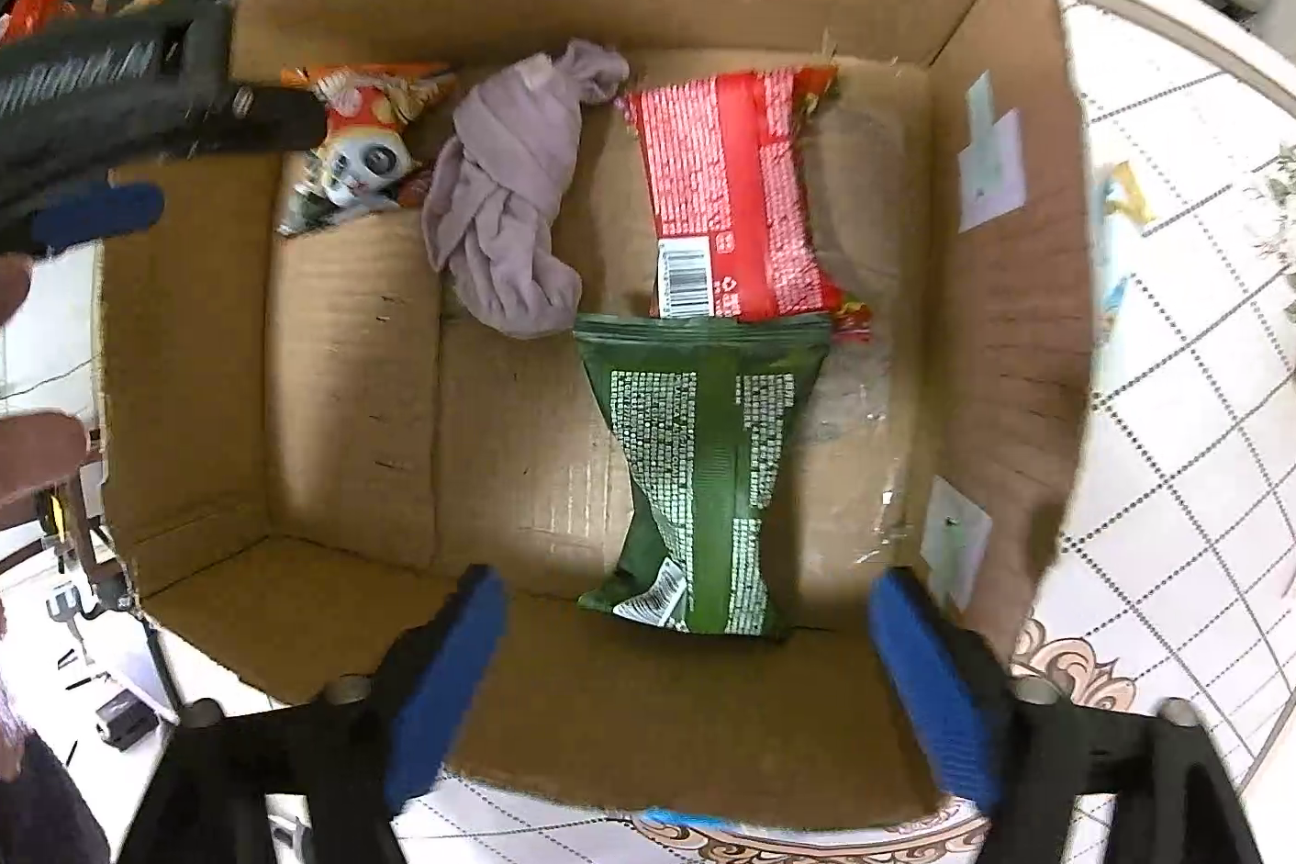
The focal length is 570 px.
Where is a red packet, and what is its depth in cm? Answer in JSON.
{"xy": [735, 252], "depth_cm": 17.3}
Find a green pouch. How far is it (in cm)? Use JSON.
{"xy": [699, 401], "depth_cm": 16.9}
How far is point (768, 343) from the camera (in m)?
0.17
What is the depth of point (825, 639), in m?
0.21
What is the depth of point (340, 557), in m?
0.24
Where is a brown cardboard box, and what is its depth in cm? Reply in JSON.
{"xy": [317, 443], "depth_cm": 24.0}
